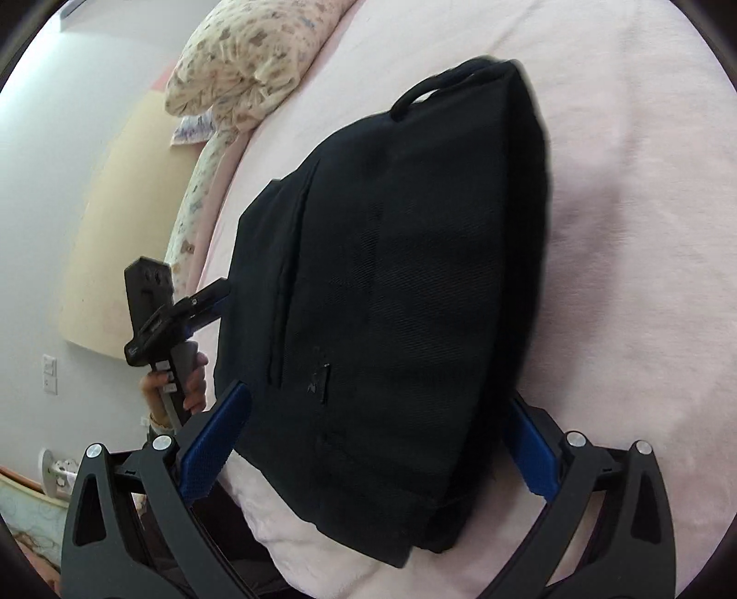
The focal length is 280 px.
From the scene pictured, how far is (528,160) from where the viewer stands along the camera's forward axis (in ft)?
0.207

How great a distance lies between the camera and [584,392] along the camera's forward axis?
7.5cm

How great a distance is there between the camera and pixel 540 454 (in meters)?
0.062

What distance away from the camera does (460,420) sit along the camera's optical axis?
0.221ft

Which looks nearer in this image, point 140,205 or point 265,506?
point 265,506

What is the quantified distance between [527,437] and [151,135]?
1.485 m

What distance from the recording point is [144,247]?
0.891 m

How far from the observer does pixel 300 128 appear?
0.388 m

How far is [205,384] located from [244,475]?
12.4 cm

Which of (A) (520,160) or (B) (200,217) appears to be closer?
(A) (520,160)

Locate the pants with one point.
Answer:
[392,286]

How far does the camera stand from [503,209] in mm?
62

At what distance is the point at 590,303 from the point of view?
3.18 inches

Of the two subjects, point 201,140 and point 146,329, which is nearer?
point 146,329

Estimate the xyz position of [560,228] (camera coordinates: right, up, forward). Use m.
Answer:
(0.080, 0.030, 0.095)

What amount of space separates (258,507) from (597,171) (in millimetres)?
370

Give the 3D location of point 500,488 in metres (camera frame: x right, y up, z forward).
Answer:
(0.053, -0.075, 0.087)

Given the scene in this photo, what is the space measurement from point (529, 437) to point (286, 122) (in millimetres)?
596
